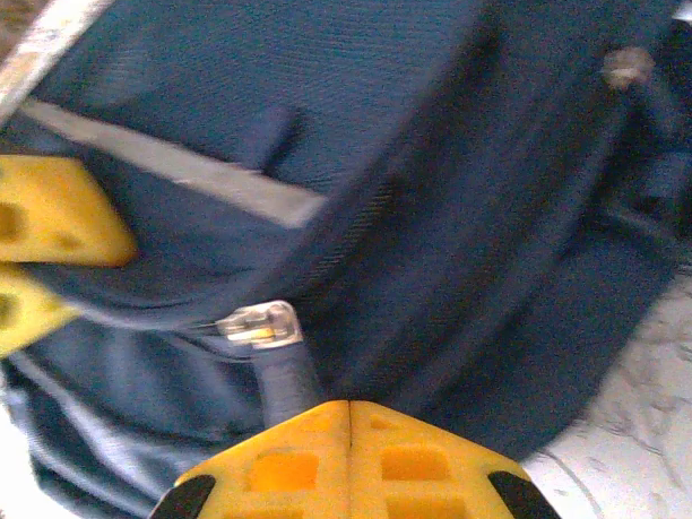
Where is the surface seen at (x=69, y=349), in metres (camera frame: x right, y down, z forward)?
(-0.087, 0.028, 0.138)

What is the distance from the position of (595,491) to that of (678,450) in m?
0.038

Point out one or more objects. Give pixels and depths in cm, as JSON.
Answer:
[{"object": "metal slider", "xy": [256, 323], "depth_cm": 9.6}]

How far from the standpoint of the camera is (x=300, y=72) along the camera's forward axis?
0.406ft

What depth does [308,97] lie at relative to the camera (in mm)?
120

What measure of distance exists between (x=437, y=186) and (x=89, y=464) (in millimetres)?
146

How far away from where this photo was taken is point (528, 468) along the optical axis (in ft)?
0.648

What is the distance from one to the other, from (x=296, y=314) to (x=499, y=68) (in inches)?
3.37

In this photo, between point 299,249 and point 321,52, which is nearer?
point 299,249

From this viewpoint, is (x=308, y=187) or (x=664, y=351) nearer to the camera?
(x=308, y=187)

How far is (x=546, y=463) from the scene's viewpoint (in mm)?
196

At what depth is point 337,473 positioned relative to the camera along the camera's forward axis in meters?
0.064

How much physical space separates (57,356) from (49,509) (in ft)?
0.697

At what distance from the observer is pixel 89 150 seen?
0.140 m

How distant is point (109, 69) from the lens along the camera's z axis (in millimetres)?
163

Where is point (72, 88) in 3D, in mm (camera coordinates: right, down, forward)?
(-106, -66, 169)

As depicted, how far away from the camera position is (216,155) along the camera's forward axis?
122mm

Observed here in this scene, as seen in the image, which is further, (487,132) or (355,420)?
(487,132)
